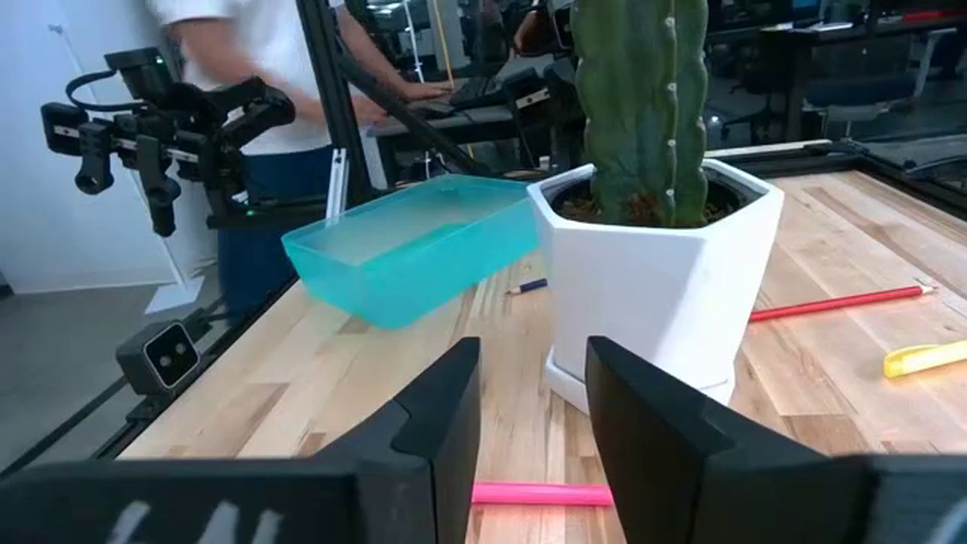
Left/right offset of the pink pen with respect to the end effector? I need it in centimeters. Left 1.1 cm.
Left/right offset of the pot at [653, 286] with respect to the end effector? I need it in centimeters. Right 7.1 cm.
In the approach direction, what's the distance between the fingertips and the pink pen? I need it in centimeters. Around 11.6 cm.
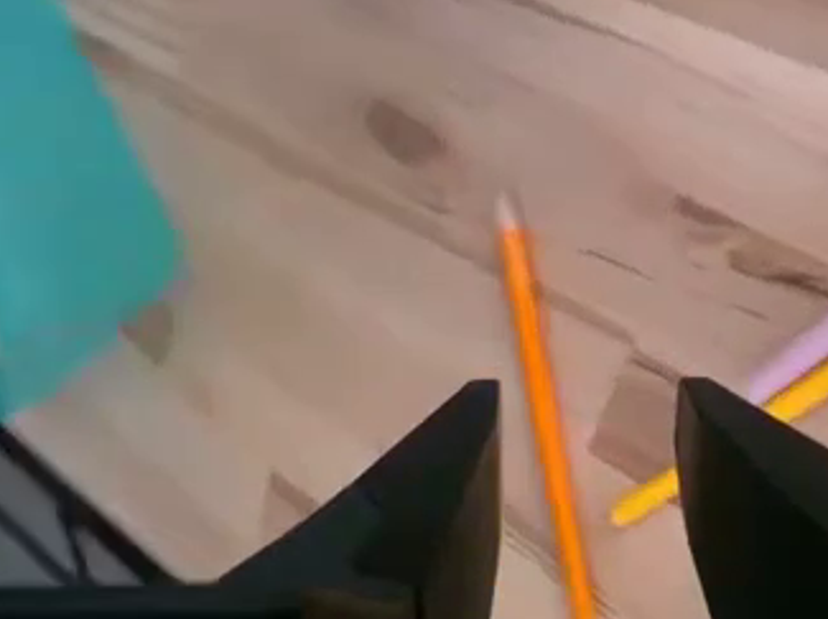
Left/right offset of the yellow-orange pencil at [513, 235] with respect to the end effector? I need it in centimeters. Left 1.2 cm.
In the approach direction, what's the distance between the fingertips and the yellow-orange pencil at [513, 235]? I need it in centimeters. Around 15.0 cm.
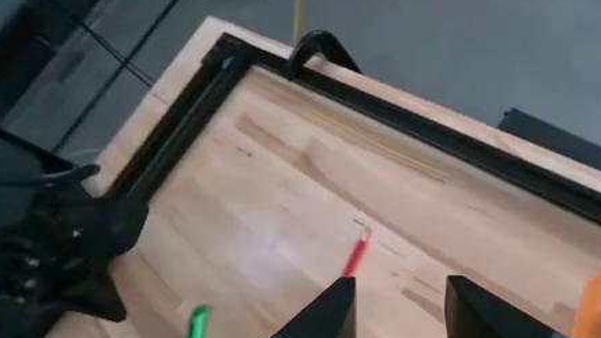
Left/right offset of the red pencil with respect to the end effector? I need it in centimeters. Left 0.8 cm.
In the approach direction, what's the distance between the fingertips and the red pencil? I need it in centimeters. Around 33.0 cm.
